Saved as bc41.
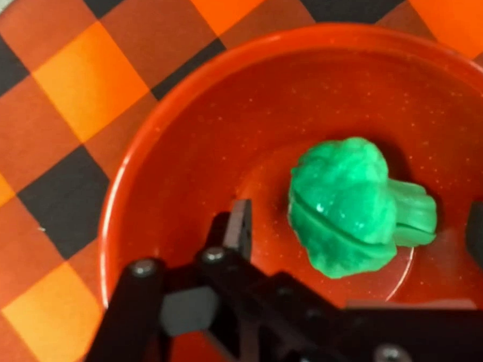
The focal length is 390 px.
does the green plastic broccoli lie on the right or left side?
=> right
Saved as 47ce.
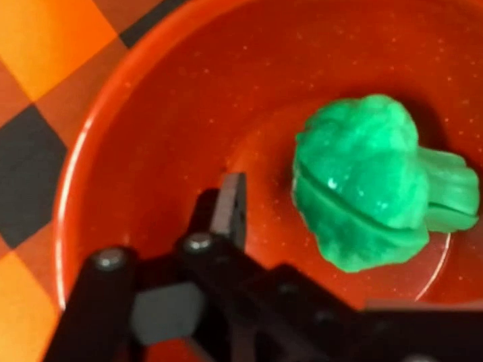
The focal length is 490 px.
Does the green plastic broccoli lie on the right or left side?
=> right
